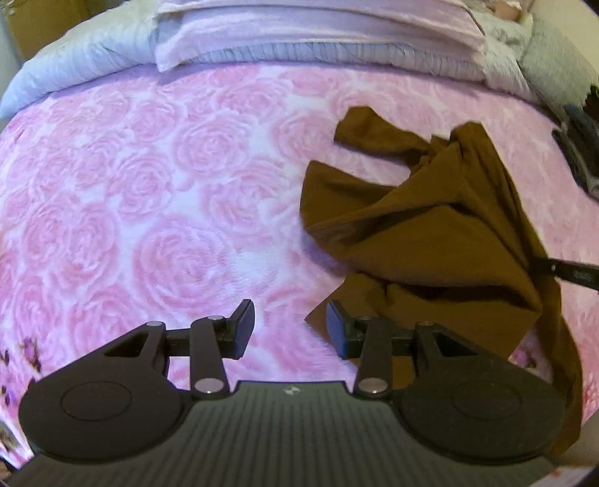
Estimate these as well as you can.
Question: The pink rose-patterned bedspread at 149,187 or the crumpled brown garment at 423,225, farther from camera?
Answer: The pink rose-patterned bedspread.

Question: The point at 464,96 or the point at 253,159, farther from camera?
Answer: The point at 464,96.

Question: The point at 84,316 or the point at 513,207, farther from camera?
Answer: The point at 513,207.

